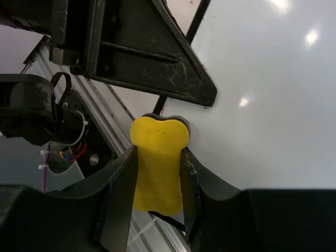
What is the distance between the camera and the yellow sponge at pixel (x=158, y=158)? Approx. 14.0 cm.
